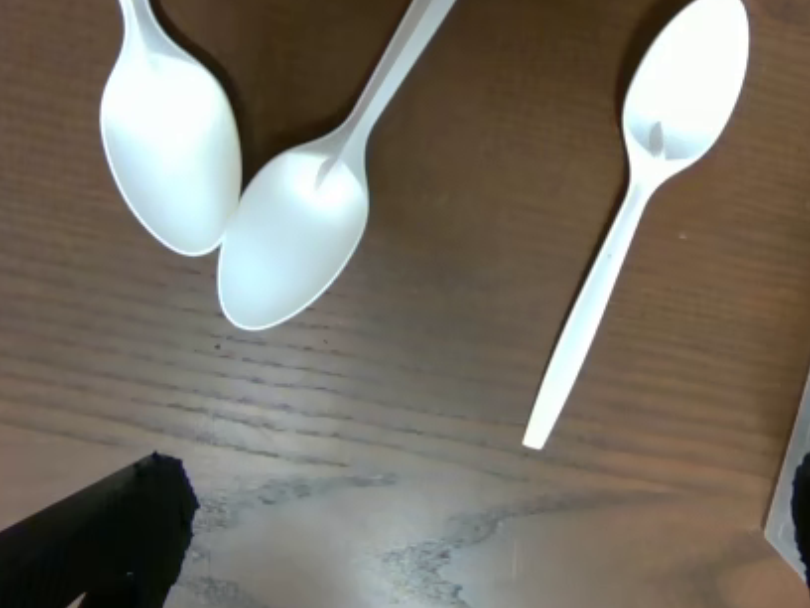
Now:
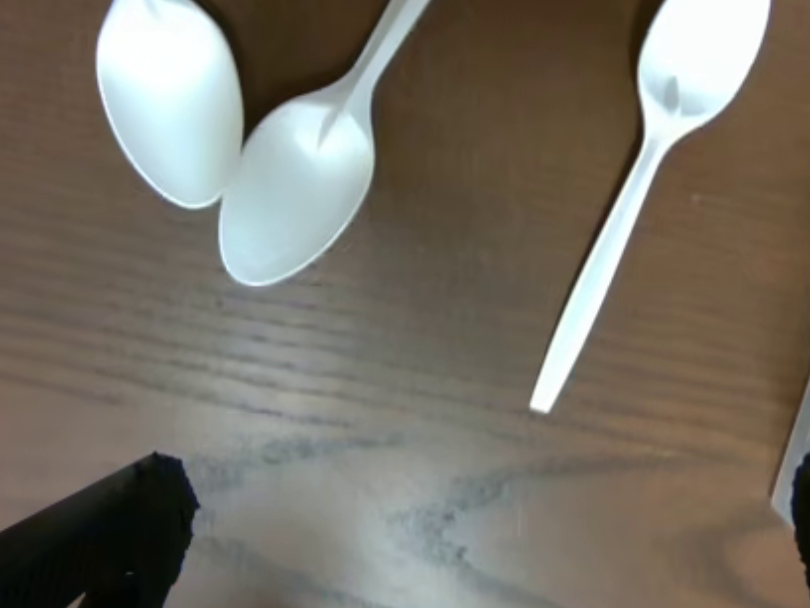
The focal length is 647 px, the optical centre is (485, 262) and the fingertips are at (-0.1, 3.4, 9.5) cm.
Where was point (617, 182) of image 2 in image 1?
[605, 224]
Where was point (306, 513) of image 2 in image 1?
[301, 553]
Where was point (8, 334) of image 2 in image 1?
[9, 380]
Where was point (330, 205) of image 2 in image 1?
[326, 250]
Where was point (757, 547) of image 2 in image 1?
[752, 579]
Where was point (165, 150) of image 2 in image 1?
[166, 199]
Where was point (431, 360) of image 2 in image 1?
[426, 399]
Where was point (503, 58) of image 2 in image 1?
[492, 107]
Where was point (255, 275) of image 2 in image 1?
[252, 319]
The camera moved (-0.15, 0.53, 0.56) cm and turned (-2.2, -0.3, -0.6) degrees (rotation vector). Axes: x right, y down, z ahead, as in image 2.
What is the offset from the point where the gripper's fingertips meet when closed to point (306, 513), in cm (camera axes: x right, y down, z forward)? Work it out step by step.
Same point in image 1: (301, 553)
Lens distortion: small
Without the rotation = (301, 553) rotated by (2.2, 0.3, 0.6) degrees = (305, 521)
Disparity in y = 521 − 513 = 8 px, too small to triangulate
Depth ≈ 22.4 cm
Right of the camera = (x − centre x) × depth / focal length = (306 − 485) × 22.4 / 647 = -6.2 cm
Down from the camera = (y − centre y) × depth / focal length = (513 − 262) × 22.4 / 647 = 8.7 cm
From the fingertips = (right, down, depth) − fingertips = (-6.2, 8.7, 22.4) − (-0.1, 3.4, 9.5) = (-6.1, 5.3, 12.9) cm
Between the fingers? no
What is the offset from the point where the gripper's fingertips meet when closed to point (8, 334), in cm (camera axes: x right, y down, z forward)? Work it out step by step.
Same point in image 1: (9, 380)
Lens distortion: small
Without the rotation = (9, 380) rotated by (2.2, 0.3, 0.6) degrees = (16, 349)
Disparity in y = 349 − 334 = 15 px
Pixels from centre = 349 − 262 = 87 px
Depth = (focal length × move down − pixels from centre × move ahead) / disparity = (647 × 0.53 − 87 × 0.56) / 15 = (342.91 − 48.72) / 15 = 294.19 / 15 = 19.6 cm
Right of the camera ≈ -14.6 cm
Down from the camera ≈ 2.2 cm
From the fingertips = (right, down, depth) − fingertips = (-14.6, 2.2, 19.6) − (-0.1, 3.4, 9.5) = (-14.5, -1.2, 10.1) cm
Between the fingers? no
